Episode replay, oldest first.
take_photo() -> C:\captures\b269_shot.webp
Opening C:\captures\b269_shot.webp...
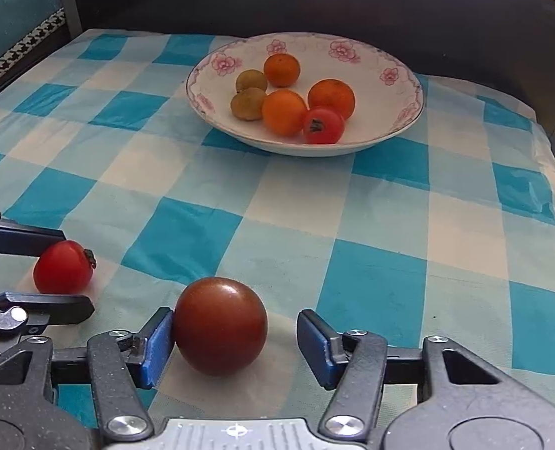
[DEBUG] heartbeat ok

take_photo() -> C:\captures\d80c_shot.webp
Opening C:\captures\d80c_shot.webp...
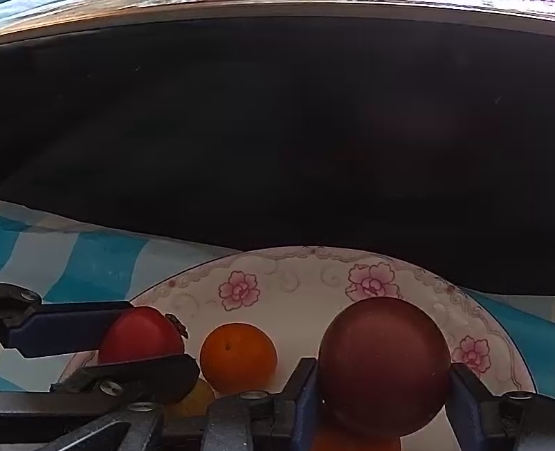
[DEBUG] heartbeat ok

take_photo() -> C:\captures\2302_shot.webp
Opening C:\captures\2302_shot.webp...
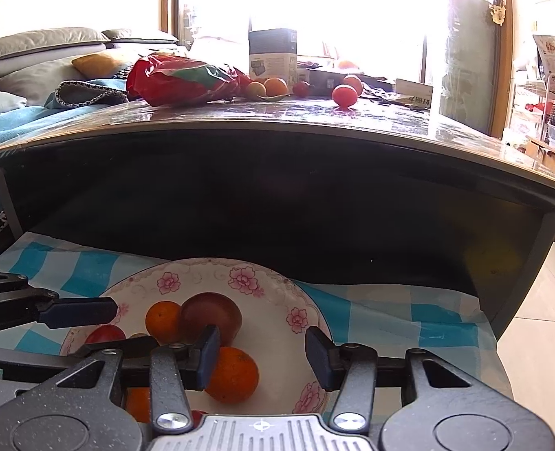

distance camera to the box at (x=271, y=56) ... 472 mm
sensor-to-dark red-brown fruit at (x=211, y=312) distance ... 179 mm
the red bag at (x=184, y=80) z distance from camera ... 262 mm
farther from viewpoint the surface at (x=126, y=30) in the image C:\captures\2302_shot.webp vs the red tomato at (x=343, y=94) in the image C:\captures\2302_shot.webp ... The surface at (x=126, y=30) in the image C:\captures\2302_shot.webp
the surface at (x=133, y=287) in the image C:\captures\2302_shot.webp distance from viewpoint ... 218 mm
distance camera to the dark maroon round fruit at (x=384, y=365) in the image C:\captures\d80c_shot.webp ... 120 mm
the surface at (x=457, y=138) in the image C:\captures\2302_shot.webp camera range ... 212 mm
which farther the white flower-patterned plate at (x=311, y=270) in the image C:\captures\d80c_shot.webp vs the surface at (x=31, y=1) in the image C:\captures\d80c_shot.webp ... The surface at (x=31, y=1) in the image C:\captures\d80c_shot.webp
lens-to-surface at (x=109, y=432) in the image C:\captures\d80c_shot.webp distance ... 85 mm
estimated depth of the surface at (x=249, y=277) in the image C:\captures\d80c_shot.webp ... 237 mm
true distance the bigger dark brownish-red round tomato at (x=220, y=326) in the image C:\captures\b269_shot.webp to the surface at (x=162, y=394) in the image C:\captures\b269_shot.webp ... 59 mm
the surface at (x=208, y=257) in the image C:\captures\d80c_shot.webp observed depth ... 279 mm
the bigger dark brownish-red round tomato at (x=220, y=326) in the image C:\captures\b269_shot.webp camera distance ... 122 mm
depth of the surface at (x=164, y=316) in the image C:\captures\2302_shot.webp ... 189 mm
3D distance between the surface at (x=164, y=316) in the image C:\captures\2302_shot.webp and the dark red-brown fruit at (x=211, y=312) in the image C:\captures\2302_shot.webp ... 39 mm
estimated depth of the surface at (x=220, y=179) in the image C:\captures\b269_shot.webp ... 241 mm
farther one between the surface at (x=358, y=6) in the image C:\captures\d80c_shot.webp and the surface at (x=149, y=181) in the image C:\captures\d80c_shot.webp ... The surface at (x=149, y=181) in the image C:\captures\d80c_shot.webp
